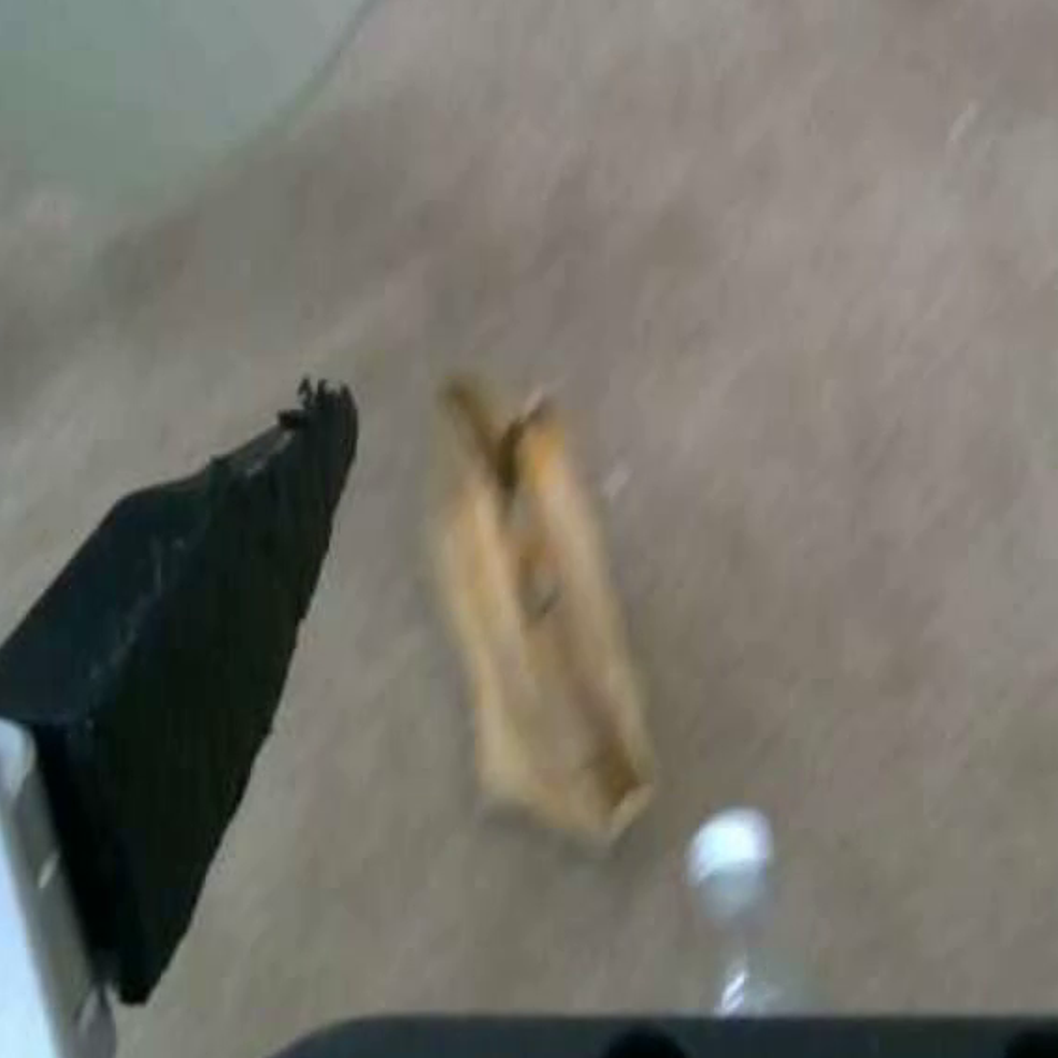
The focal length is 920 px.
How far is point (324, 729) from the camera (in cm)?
43.4
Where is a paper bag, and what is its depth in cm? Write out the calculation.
Position in the image: (539, 627)
Edge pixels: (448, 628), (615, 591)
Size in the image = √((615 - 448)² + (628 - 591)²) = 171 px
True size ≈ 8.7 cm
Depth = focal length × true size / size in the image = 920 × 8.7 / 171 = 46.8 cm
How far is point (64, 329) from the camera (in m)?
0.539
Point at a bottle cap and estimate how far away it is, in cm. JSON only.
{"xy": [733, 853], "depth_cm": 41.9}
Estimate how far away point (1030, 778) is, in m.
0.452
